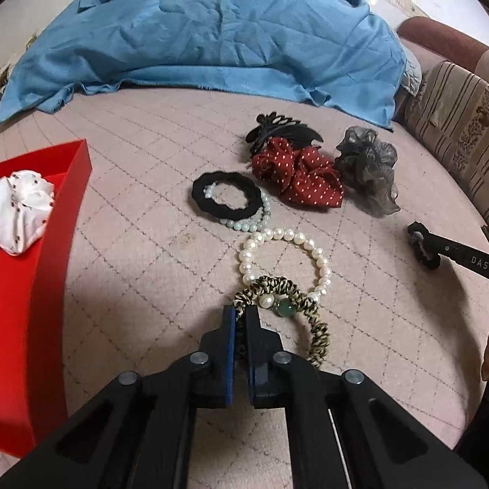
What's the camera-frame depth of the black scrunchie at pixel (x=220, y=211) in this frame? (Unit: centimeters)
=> Approximately 16.8 cm.
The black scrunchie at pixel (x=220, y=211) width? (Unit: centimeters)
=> The black scrunchie at pixel (x=220, y=211): about 5.8 cm.
